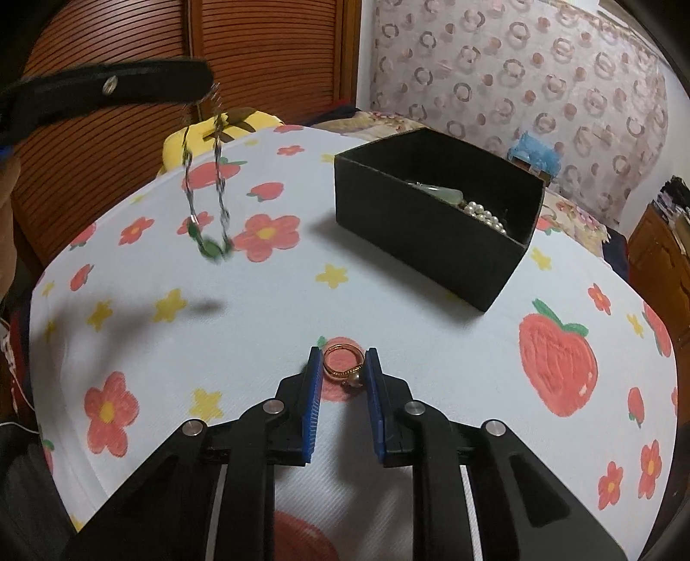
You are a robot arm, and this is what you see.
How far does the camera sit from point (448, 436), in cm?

6.4

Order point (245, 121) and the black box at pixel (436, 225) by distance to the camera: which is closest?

black box at pixel (436, 225)

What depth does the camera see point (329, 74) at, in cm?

92.7

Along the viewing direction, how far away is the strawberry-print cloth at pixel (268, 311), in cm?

14.9

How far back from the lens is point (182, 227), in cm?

20.2

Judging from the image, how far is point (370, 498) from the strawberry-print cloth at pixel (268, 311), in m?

0.113

